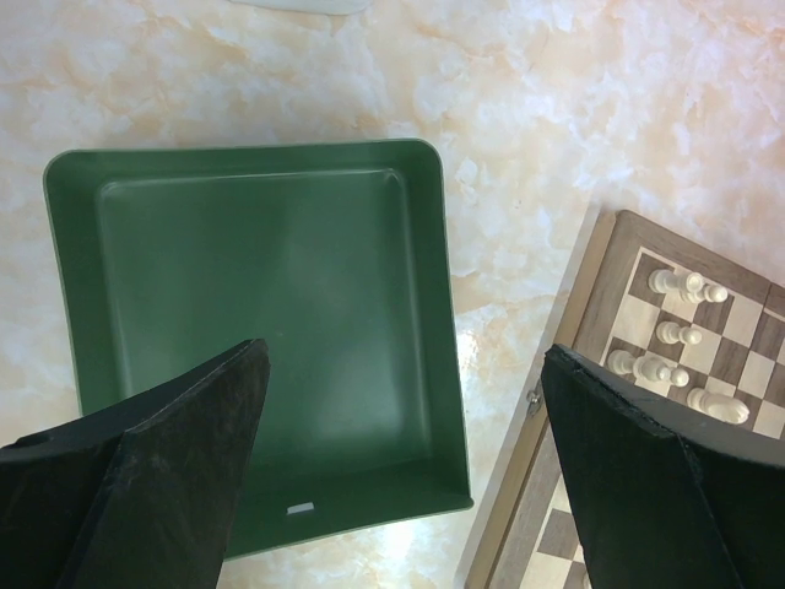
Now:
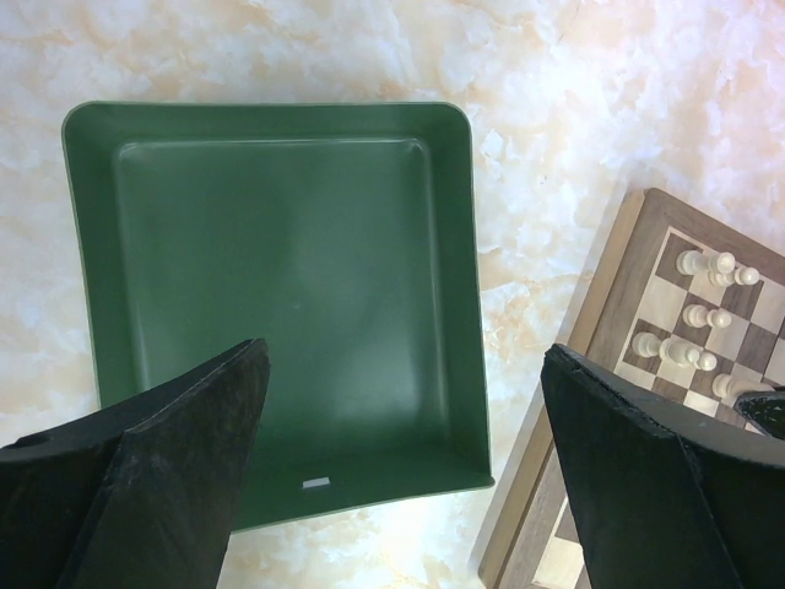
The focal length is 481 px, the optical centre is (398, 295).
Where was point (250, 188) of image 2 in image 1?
[231, 221]
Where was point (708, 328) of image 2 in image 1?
[681, 344]
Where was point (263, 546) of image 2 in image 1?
[251, 571]
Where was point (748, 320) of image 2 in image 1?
[720, 335]
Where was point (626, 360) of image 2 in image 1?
hidden
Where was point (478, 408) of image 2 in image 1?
[457, 430]
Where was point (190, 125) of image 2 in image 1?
[170, 165]
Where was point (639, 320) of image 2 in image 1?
[614, 338]
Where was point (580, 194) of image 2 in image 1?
[554, 216]
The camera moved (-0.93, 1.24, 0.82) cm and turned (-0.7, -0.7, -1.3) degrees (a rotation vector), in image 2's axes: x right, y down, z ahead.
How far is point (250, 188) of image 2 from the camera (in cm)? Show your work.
Same point in image 1: (231, 221)
Lens distortion: small
Without the rotation = (231, 221) rotated by (0.7, 0.7, 1.3) degrees = (239, 212)
Parallax in y = 212 - 188 = 24 px
Pixels from centre = 212 - 295 = -83 px
Depth = (focal length * move down - pixels from centre * move ahead) / parallax = (481 * 1.24 - (-83) * 0.82) / 24 = (596.44 - (-68.06)) / 24 = 664.5 / 24 = 27.7 cm
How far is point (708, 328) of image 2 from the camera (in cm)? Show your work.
Same point in image 1: (681, 344)
Lens distortion: small
Without the rotation = (681, 344) rotated by (0.7, 0.7, 1.3) degrees = (687, 345)
Parallax in x = 687 - 708 = -21 px
Pixels from centre = 687 - 398 = 289 px
Depth = (focal length * move right - pixels from centre * move ahead) / parallax = (481 * (-0.93) - 289 * 0.82) / (-21) = (-447.33 - 236.98) / (-21) = -684.31 / (-21) = 32.6 cm
